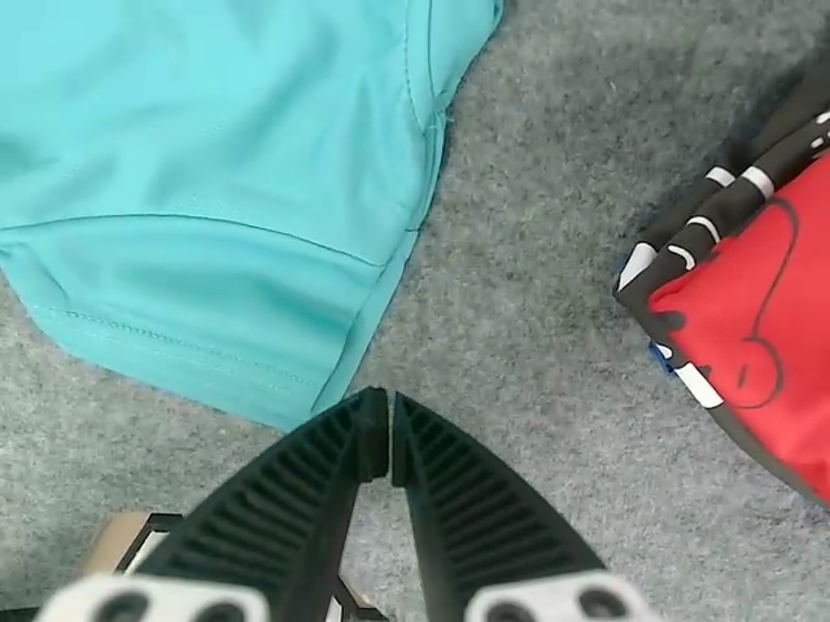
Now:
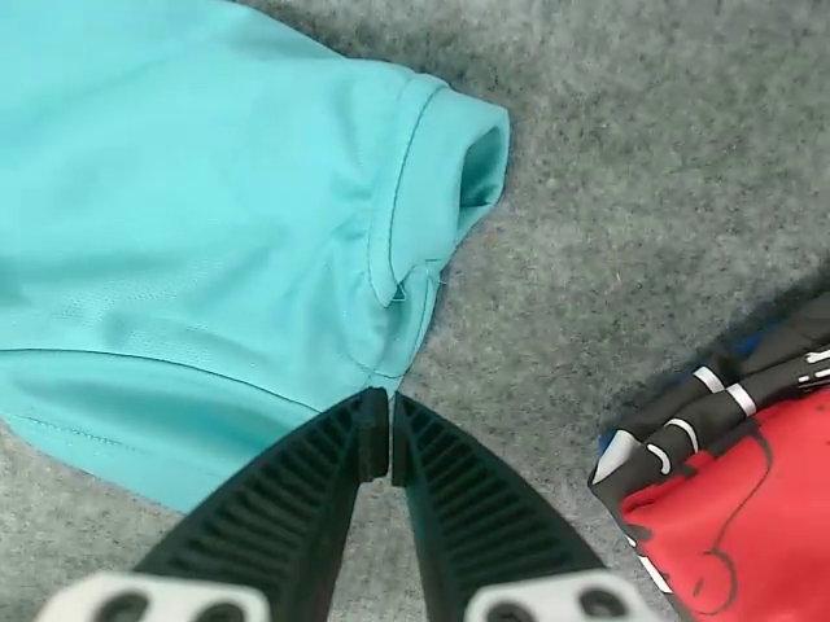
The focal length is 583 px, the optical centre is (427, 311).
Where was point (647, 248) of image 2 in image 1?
[637, 50]
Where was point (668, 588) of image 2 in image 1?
[710, 390]
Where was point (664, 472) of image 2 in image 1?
[689, 268]
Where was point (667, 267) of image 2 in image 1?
[661, 69]
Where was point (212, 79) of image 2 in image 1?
out of view
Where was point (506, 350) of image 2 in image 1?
[511, 185]
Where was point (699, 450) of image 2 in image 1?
[721, 239]
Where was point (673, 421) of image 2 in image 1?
[692, 220]
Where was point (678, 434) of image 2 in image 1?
[699, 232]
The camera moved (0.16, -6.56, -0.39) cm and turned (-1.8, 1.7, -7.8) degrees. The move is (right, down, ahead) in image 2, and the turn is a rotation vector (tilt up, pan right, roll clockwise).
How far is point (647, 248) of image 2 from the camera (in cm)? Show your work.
In image 1: (637, 50)
Lens distortion: small
Corrected for the turn = (637, 50) rotated by (1.8, -1.7, 7.8) degrees = (655, 61)
Parallax in y = 61 - 248 = -187 px
Pixels from centre = 61 - 311 = -250 px
Depth = (focal length * move down - pixels from centre * move ahead) / parallax = (583 * (-6.56) - (-250) * (-0.39)) / (-187) = (-3824.48 - 97.5) / (-187) = -3921.98 / (-187) = 21.0 cm
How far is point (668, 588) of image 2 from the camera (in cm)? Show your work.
In image 1: (710, 390)
Lens distortion: small
Corrected for the turn = (710, 390) rotated by (1.8, -1.7, 7.8) degrees = (676, 406)
Parallax in y = 406 - 588 = -182 px
Pixels from centre = 406 - 311 = 95 px
Depth = (focal length * move down - pixels from centre * move ahead) / parallax = (583 * (-6.56) - 95 * (-0.39)) / (-182) = (-3824.48 - (-37.05)) / (-182) = -3787.43 / (-182) = 20.8 cm
